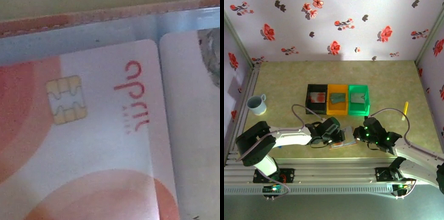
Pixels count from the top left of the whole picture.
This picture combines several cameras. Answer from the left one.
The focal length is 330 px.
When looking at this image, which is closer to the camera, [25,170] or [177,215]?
[25,170]

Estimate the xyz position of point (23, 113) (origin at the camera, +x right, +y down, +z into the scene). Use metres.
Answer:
(-0.020, 0.001, 0.083)

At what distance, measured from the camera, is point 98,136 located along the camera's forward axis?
0.295ft

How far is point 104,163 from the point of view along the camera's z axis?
9.2 cm

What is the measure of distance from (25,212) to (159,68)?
52mm

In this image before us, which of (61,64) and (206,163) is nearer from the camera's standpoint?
(61,64)

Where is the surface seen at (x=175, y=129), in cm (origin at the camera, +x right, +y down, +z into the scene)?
(2.0, 0.6, 10.2)

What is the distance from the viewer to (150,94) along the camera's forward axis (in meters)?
0.09

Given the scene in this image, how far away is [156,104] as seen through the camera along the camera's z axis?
0.10m

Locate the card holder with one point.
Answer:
(62, 22)

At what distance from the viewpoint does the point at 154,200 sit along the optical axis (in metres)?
0.10

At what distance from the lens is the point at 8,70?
82 mm

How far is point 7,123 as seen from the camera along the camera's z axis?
3.24 inches

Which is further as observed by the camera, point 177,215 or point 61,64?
point 177,215

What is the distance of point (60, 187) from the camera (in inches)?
3.50

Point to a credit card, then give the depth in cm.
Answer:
(53,167), 8.7 cm
